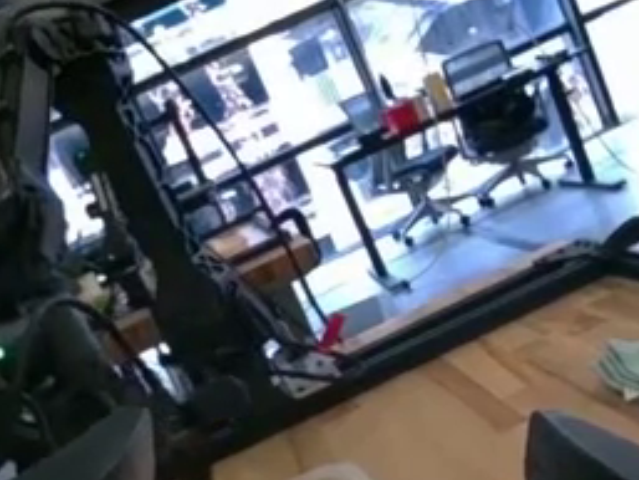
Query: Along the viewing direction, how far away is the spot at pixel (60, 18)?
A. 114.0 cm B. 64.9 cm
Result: B
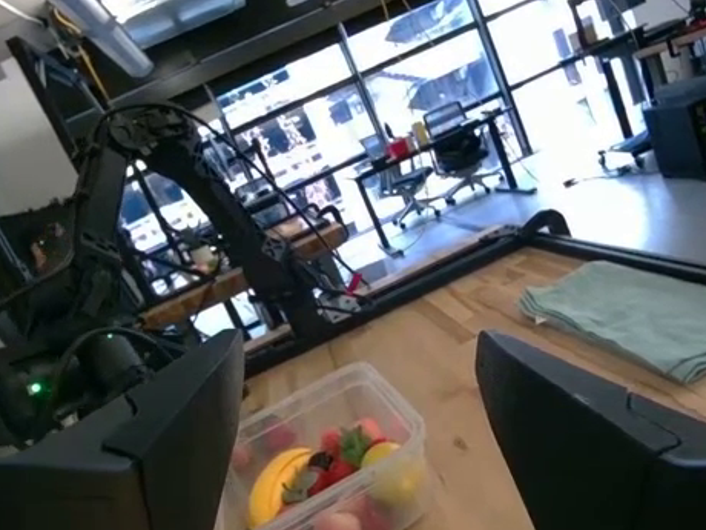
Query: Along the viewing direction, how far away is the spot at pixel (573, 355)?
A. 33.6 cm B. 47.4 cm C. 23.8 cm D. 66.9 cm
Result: B
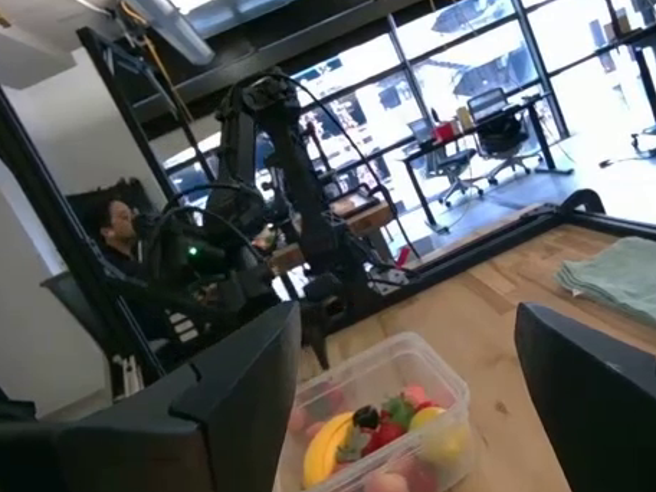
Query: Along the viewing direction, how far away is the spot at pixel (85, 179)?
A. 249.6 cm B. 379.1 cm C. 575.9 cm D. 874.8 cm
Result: B
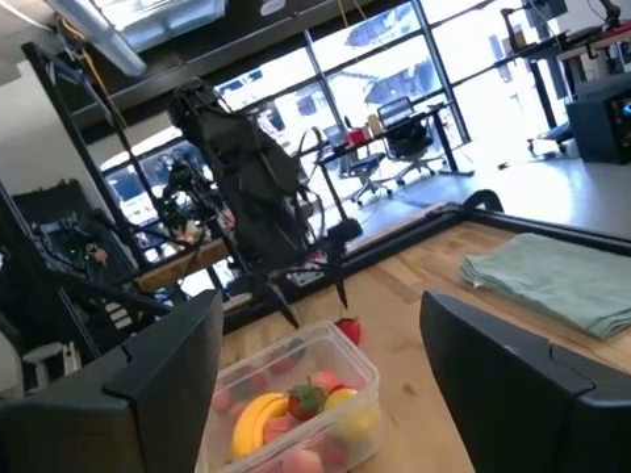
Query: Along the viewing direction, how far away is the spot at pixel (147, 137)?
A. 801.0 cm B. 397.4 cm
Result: B
